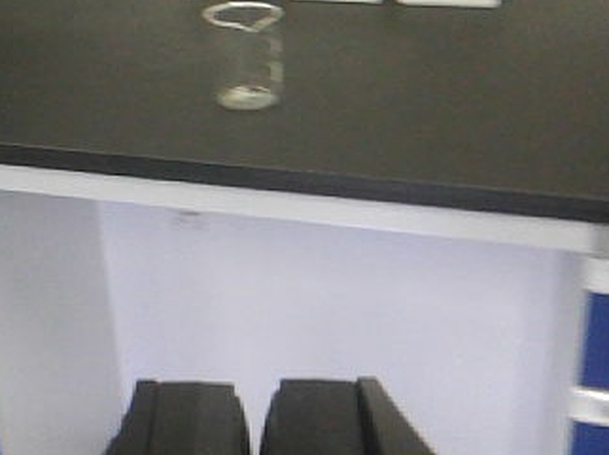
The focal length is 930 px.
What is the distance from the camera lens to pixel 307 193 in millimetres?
847

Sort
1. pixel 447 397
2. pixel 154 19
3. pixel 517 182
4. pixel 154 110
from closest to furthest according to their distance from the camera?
pixel 517 182 < pixel 154 110 < pixel 154 19 < pixel 447 397

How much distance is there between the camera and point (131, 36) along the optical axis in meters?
1.185

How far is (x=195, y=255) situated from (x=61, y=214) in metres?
0.215

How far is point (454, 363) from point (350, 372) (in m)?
0.152

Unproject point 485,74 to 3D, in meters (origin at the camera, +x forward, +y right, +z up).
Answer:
(1.041, 0.200, 0.170)

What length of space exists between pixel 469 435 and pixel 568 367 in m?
0.500

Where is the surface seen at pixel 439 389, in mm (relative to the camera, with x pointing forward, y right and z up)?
(1347, 192, -231)

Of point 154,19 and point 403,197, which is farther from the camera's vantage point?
point 154,19

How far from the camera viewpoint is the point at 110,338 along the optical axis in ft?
4.777

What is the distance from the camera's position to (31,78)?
1063 mm

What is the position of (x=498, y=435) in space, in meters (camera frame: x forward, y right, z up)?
(1.363, 0.276, -0.297)

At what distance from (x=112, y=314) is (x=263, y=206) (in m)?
0.653

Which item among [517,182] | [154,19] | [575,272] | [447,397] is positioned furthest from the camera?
[447,397]

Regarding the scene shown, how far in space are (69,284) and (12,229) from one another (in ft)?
0.606

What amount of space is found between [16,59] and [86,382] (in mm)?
509

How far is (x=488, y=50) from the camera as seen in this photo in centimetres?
111.5

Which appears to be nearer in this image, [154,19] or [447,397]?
[154,19]

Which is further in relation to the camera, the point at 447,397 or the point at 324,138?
the point at 447,397

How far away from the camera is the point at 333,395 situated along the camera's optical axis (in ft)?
0.386

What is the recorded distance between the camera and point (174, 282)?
1.391 metres

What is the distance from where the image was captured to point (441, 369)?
4.357 feet

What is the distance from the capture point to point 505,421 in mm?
1346
